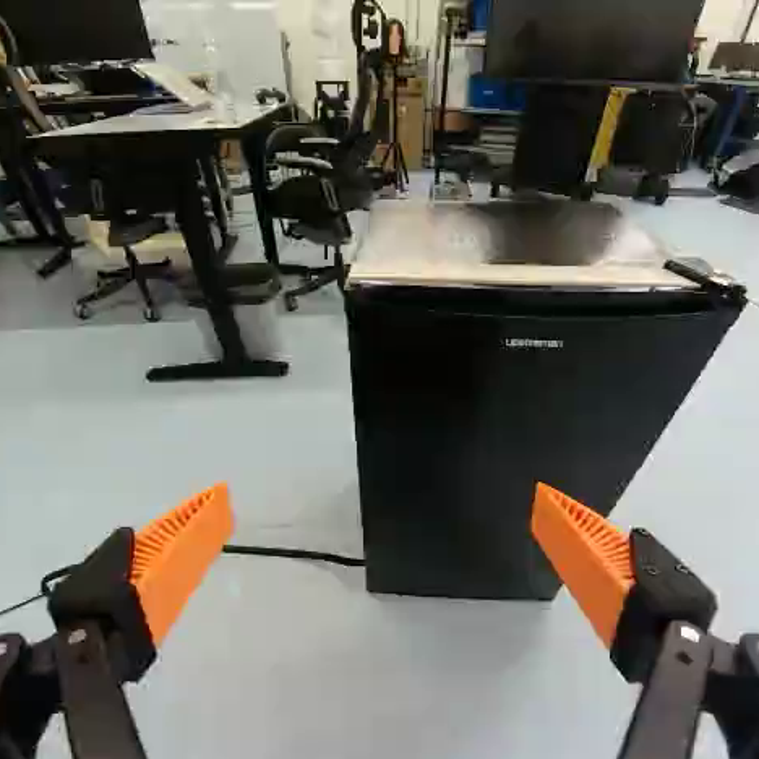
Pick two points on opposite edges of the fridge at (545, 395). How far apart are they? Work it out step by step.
Actual size ≈ 45.2 cm
Endpoints: (352, 395), (685, 395)
Apparent size = 685 - 352 = 333 px
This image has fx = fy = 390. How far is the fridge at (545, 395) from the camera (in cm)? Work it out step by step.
Distance from the camera = focal length · actual size / apparent size = 390 · 45.2 / 333 = 52.9 cm
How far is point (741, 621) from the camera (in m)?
0.90
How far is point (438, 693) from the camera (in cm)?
78.3
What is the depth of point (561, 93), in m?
3.17
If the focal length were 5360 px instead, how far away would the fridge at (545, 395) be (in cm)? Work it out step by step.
Distance from the camera = focal length · actual size / apparent size = 5360 · 45.2 / 333 = 727.5 cm
